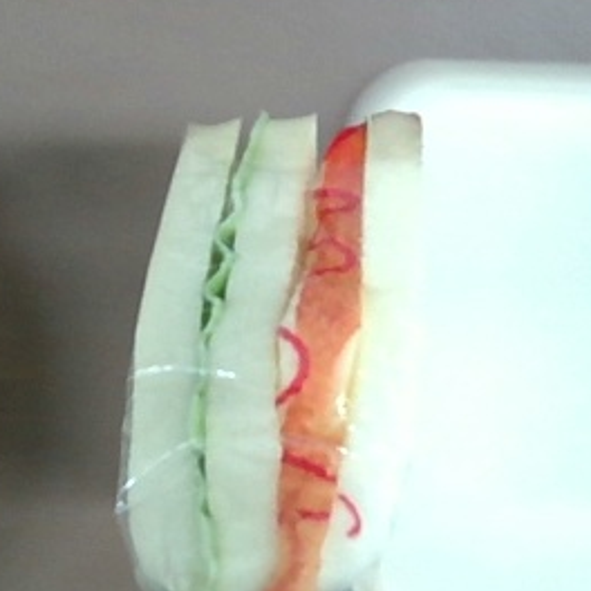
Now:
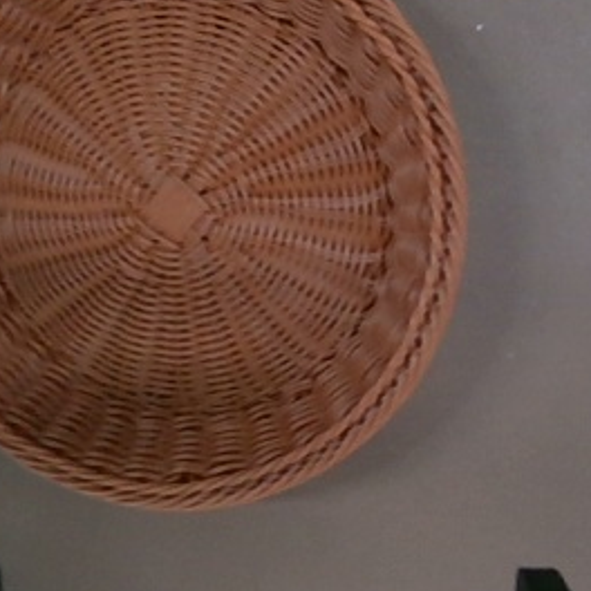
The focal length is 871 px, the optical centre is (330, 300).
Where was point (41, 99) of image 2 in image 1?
out of view
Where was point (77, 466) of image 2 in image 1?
out of view
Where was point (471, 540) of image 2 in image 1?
out of view
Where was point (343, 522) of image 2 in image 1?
out of view
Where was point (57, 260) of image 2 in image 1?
out of view
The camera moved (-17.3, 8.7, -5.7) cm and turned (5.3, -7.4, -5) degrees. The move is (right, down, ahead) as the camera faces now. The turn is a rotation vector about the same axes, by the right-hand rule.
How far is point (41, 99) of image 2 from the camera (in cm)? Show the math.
Same point in image 1: out of view, so can't triangulate
Depth ≈ 45.0 cm
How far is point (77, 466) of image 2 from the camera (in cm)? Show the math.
Same point in image 1: out of view, so can't triangulate
Depth ≈ 44.0 cm
